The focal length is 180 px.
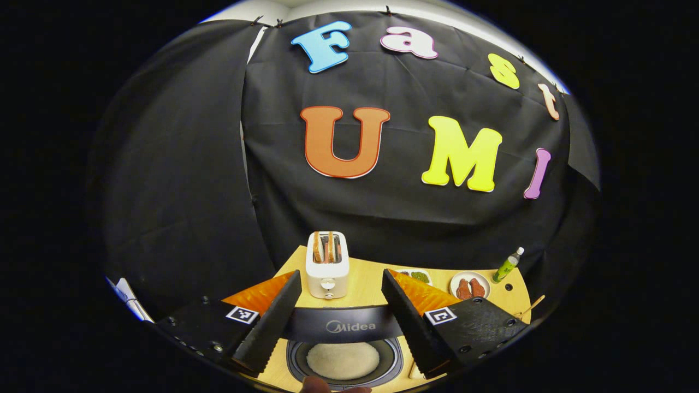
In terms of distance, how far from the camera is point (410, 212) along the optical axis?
25.01 inches

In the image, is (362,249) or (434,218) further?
(362,249)

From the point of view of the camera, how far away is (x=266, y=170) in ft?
2.163

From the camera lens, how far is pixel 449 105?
45.5 centimetres

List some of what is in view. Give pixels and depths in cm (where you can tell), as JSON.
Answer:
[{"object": "white toaster", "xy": [327, 265], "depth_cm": 41.5}, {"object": "black rice cooker", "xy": [341, 327]}, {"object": "pot", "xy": [343, 360]}]

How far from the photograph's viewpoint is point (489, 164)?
501 millimetres

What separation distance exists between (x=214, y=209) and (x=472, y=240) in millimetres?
1120

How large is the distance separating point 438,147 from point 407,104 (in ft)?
0.670

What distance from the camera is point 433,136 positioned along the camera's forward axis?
52.3 cm

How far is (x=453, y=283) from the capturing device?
0.476 meters

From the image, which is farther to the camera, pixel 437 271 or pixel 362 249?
pixel 362 249

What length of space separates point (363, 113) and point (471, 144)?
16.49 inches

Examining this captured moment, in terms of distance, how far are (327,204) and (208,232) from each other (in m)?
0.523

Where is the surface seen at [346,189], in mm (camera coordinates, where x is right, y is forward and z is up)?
(-8, 655, 44)

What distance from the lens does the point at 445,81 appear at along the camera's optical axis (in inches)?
16.20

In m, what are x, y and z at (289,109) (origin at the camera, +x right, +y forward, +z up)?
(-0.233, 0.571, 0.398)

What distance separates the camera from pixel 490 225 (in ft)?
1.901
